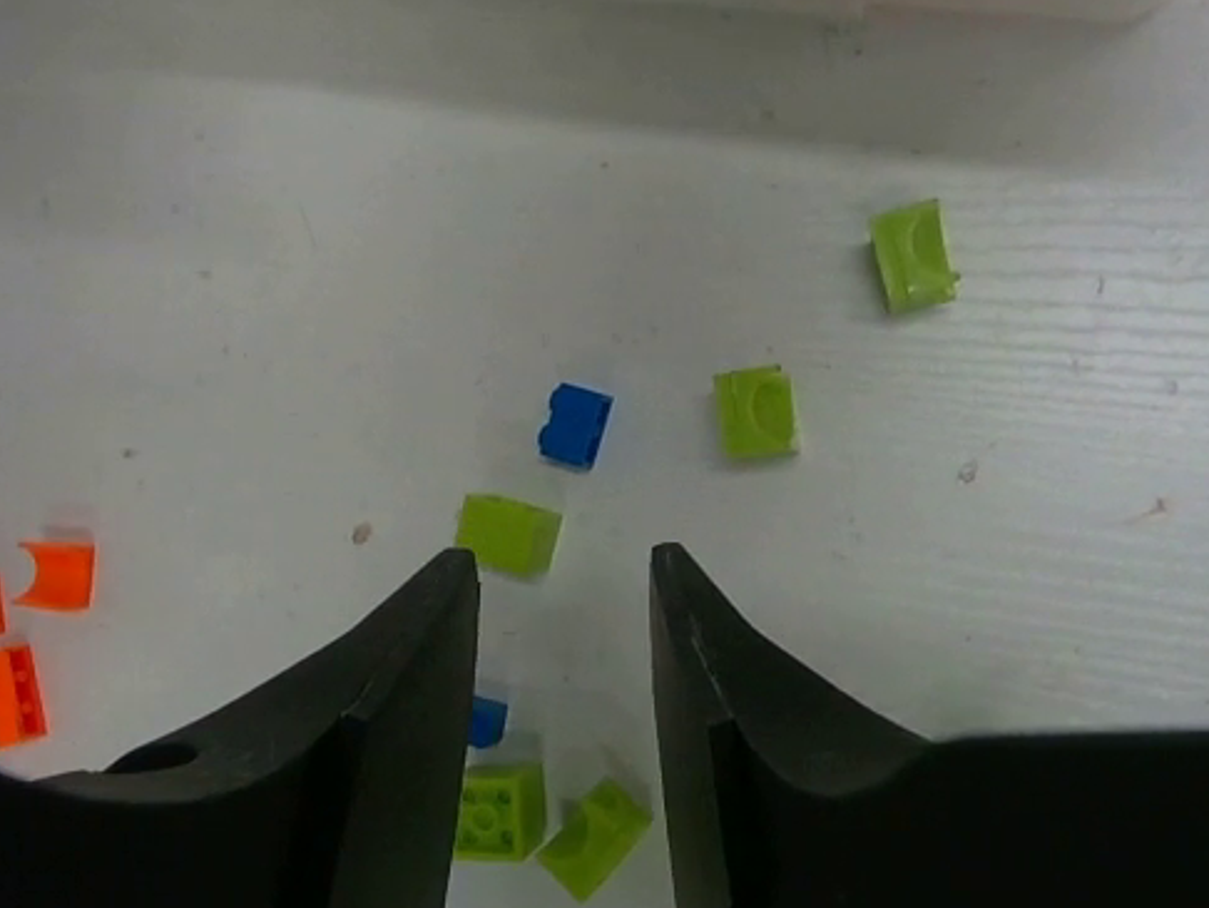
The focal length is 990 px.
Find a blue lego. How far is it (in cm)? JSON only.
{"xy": [573, 426], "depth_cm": 20.2}
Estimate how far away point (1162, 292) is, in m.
0.177
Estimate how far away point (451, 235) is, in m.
0.222
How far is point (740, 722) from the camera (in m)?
0.081
